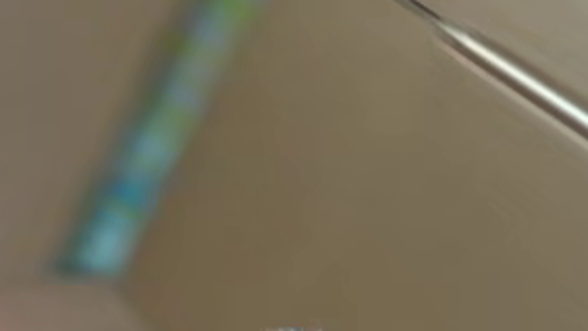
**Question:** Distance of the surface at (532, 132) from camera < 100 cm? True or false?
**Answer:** True.

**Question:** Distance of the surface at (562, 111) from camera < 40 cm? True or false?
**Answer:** False.

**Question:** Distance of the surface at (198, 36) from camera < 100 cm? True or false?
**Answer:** True.

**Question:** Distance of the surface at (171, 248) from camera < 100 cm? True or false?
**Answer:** True.

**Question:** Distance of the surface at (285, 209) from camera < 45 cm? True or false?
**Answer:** False.

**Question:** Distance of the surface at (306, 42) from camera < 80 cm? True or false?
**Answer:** True.

